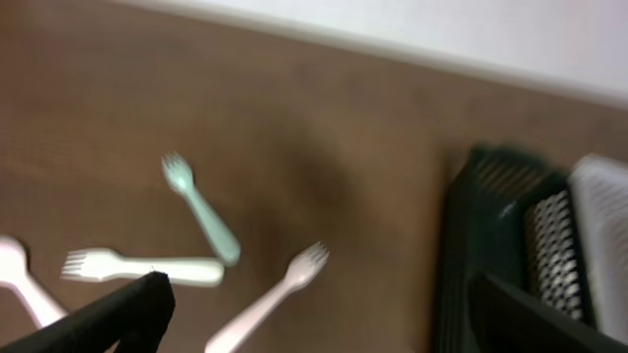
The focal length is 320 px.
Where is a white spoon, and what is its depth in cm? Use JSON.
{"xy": [44, 309], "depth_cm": 30.2}
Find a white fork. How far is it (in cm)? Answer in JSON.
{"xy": [94, 265], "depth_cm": 32.4}
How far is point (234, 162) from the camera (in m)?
0.414
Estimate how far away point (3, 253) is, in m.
0.323
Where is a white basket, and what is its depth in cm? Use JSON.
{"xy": [599, 177], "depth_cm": 39.2}
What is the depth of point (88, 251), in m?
0.334
